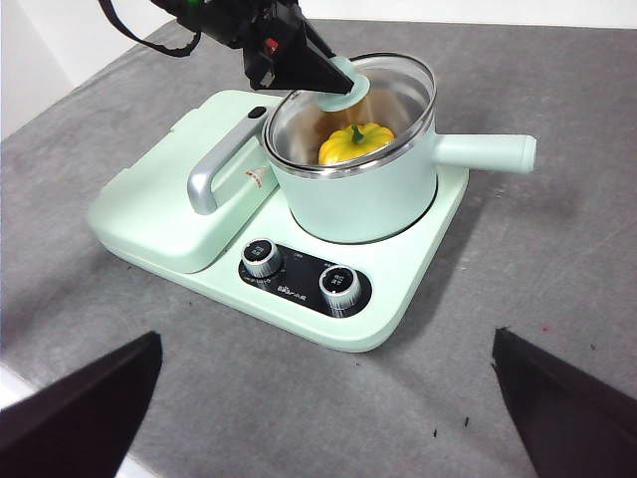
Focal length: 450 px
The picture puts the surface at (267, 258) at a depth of 40.6 centimeters.
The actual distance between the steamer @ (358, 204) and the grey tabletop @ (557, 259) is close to 20.7 centimeters.
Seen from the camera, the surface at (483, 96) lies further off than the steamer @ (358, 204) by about 24.4 centimeters.
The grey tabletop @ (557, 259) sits 43.2 centimeters from the camera.
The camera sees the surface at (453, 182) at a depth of 44.7 centimeters.
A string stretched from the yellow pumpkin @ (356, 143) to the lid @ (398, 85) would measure 6.6 centimeters.
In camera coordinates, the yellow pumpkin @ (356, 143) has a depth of 43.4 centimeters.
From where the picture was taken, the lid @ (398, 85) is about 42.4 centimeters away.
